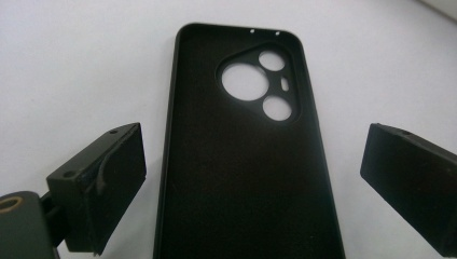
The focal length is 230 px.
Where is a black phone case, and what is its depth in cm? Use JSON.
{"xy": [246, 206], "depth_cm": 10.8}
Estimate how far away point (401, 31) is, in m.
0.189
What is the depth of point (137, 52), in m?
0.143
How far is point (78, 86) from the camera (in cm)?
12.7
